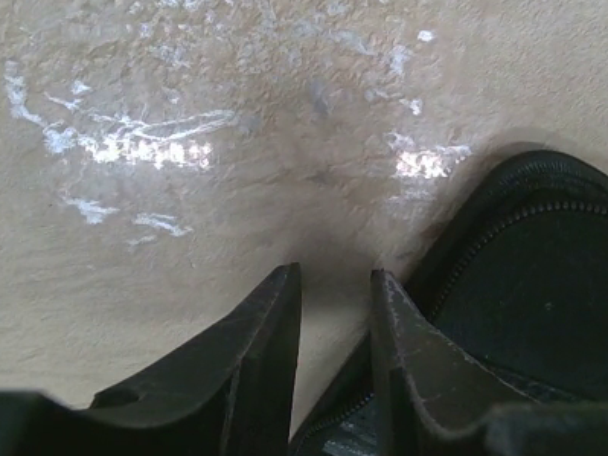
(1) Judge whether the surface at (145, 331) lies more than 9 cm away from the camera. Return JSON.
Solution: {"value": true}
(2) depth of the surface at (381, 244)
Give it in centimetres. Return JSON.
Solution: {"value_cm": 14.9}
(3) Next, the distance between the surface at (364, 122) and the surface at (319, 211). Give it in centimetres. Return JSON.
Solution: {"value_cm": 2.5}
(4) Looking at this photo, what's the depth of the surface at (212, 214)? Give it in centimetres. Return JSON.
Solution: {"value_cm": 14.6}
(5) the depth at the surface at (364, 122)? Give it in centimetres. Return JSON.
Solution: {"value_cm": 13.5}
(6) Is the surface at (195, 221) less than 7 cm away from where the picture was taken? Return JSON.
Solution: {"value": false}
